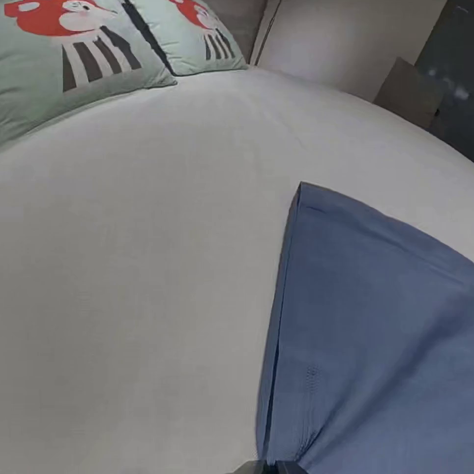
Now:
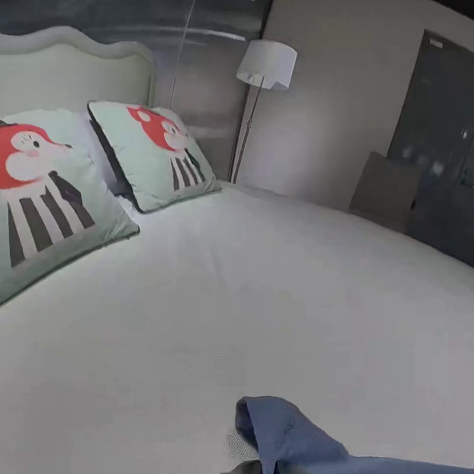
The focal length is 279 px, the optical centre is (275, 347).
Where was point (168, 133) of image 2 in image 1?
[201, 14]
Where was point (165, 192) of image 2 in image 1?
[198, 60]
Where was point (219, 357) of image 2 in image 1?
[275, 144]
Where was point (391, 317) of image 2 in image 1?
[418, 167]
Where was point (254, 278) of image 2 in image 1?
[295, 115]
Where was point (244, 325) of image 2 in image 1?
[292, 134]
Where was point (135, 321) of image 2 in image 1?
[192, 121]
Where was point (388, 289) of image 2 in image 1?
[413, 153]
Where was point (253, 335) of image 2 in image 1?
[302, 140]
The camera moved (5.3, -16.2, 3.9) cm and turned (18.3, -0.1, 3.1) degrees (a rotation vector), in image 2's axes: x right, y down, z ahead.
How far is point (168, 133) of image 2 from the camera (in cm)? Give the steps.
In image 1: (201, 14)
Lens distortion: too large to triangulate
Depth ≈ 65.9 cm
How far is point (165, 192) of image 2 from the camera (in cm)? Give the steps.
In image 1: (198, 60)
Lens distortion: too large to triangulate
Depth ≈ 66.6 cm
